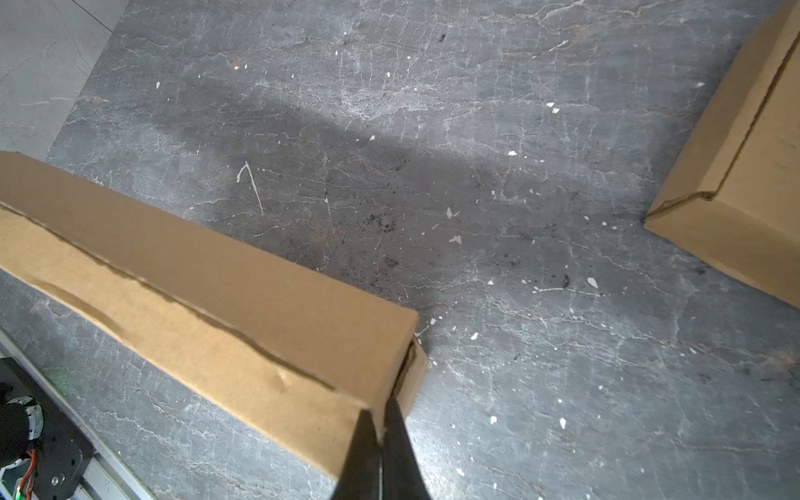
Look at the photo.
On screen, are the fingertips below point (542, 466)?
No
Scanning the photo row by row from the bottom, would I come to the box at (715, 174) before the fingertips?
No
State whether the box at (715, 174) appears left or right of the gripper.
Right
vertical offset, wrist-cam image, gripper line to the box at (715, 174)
Up: 49 mm
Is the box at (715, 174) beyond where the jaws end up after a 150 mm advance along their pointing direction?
No
